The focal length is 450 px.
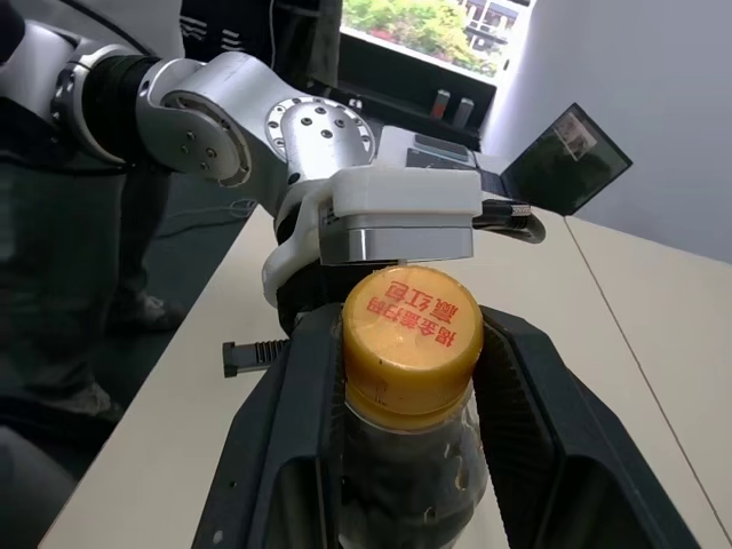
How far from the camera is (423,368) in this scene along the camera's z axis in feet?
0.255

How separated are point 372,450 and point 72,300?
0.701 metres

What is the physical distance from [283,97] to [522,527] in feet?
0.694

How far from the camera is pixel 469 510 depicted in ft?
0.340

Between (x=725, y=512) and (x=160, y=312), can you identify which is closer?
(x=725, y=512)

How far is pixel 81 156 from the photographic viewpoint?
0.284m

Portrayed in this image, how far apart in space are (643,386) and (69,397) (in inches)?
33.10

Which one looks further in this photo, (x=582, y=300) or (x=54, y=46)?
(x=582, y=300)

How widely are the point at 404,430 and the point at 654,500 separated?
4.4 cm

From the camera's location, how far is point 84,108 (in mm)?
250

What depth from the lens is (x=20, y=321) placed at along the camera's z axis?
2.073 ft

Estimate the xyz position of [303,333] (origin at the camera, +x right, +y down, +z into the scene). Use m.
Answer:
(-0.010, 0.010, 0.079)

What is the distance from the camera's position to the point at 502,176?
90.2cm

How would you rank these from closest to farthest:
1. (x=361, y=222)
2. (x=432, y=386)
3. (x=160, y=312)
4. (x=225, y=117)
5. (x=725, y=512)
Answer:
(x=432, y=386) → (x=361, y=222) → (x=225, y=117) → (x=725, y=512) → (x=160, y=312)

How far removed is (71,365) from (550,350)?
0.840 m

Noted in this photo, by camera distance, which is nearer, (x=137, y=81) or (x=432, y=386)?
(x=432, y=386)

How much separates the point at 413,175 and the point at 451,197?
0.011 metres

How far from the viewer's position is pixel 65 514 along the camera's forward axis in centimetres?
21.0

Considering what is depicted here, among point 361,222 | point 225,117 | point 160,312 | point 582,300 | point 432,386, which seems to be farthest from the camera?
point 160,312

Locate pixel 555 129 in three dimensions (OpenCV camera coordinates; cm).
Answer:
(37.4, -27.8, 85.2)

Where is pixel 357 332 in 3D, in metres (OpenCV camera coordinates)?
(0.000, 0.010, 0.083)

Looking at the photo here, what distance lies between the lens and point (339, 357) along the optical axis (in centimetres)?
7.6

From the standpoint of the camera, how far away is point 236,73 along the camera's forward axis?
22.1 cm
